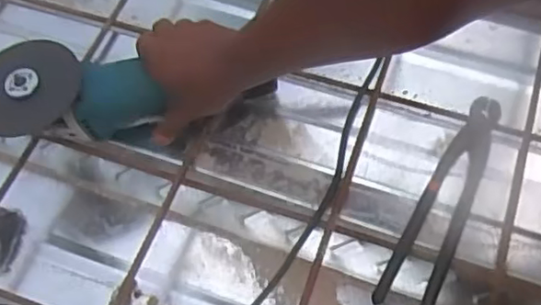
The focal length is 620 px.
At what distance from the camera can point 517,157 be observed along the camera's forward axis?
1.908ft

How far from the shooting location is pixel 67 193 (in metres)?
0.673

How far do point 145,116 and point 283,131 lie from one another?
134 mm

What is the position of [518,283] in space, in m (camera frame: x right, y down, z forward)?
(0.218, 0.115, 0.537)

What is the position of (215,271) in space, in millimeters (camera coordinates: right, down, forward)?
(-52, 114, 601)

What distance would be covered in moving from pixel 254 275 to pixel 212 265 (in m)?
0.041

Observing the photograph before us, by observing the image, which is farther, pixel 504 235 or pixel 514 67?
pixel 514 67

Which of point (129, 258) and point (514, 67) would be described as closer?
point (129, 258)

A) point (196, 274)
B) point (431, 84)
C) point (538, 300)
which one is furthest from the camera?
point (431, 84)

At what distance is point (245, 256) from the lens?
61.0 cm

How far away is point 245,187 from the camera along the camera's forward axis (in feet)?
1.945

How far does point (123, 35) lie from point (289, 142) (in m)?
0.221

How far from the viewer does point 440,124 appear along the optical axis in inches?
23.75

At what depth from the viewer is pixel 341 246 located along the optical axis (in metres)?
0.583

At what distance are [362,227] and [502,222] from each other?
5.04 inches

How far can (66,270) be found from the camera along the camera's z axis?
1.990ft

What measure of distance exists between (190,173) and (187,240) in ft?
0.237

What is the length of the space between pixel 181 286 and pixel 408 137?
261 millimetres

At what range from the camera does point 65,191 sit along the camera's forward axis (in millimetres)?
672

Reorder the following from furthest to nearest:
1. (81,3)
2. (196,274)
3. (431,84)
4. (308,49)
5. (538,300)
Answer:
1. (81,3)
2. (431,84)
3. (196,274)
4. (538,300)
5. (308,49)

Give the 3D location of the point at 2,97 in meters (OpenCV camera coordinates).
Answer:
(-0.234, -0.048, 0.556)

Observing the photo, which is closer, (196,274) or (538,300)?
(538,300)

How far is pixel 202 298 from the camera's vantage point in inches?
23.10
